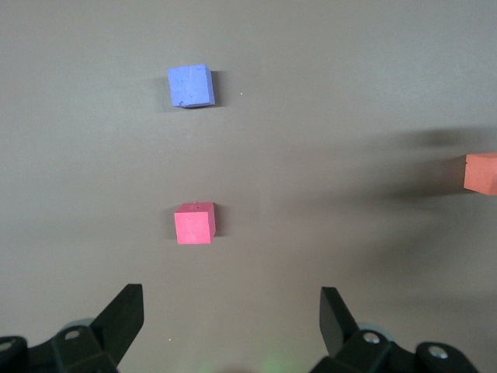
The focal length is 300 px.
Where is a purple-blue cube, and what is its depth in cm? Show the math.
Location: (190, 81)
Edges: (170, 89), (211, 83)
Size in pixels = √((211 - 170)² + (89 - 83)²) = 41 px
Real size ≈ 6.6 cm
Distance from the camera = focal length × real size / size in pixels = 300 × 6.6 / 41 = 48.3 cm
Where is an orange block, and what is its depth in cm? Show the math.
Location: (480, 176)
Edges: (480, 154), (480, 192)
Size in pixels = 192 - 154 = 38 px
Real size ≈ 6.5 cm
Distance from the camera = focal length × real size / size in pixels = 300 × 6.5 / 38 = 51.3 cm
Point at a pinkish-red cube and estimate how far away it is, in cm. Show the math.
Location: (194, 217)
Edges: (194, 202), (196, 243)
Size in pixels = √((196 - 194)² + (243 - 202)²) = 41 px
Real size ≈ 7.6 cm
Distance from the camera = focal length × real size / size in pixels = 300 × 7.6 / 41 = 55.6 cm
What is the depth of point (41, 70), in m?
0.532
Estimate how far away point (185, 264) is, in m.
0.609
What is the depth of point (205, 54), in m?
0.516
